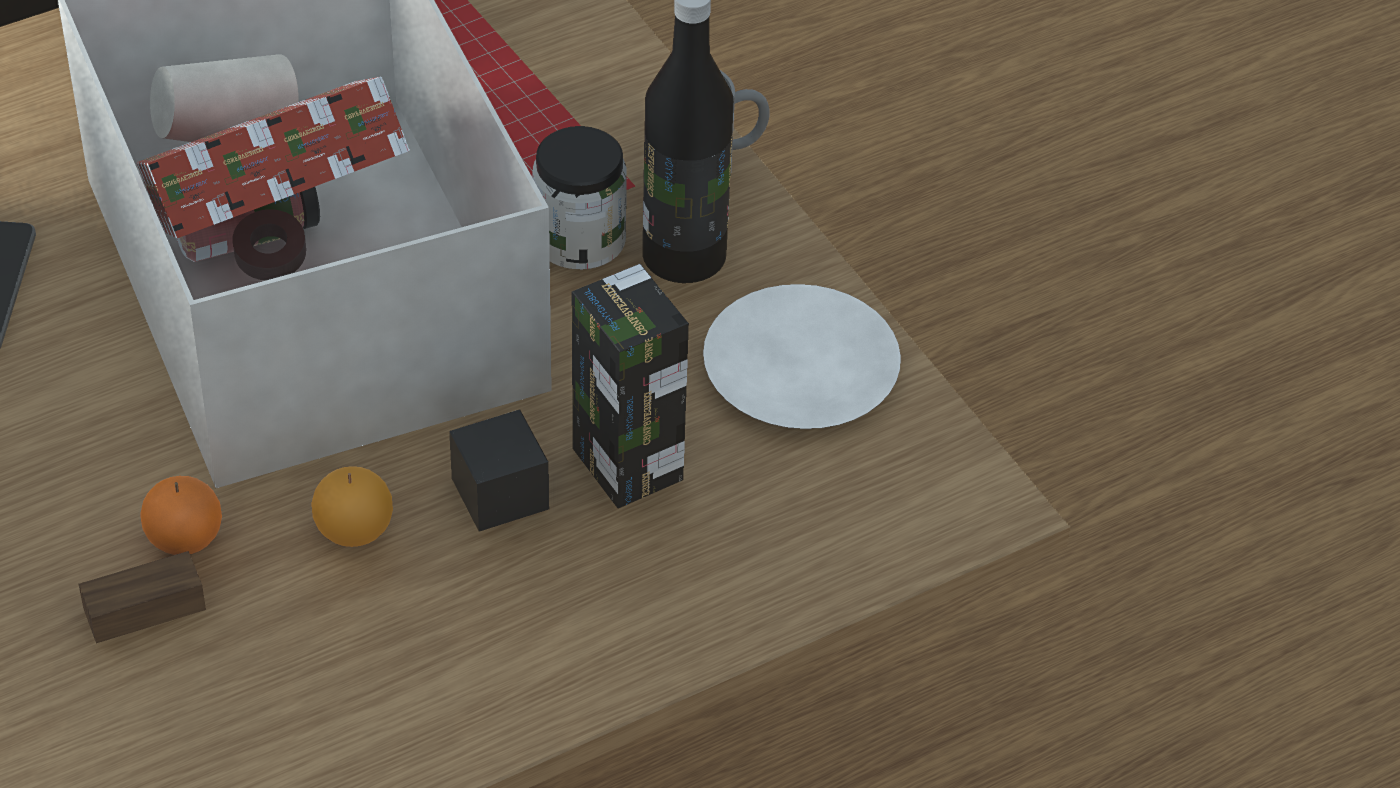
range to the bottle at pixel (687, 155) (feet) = 8.4
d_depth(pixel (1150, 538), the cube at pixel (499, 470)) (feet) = 3.0
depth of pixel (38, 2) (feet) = 10.5
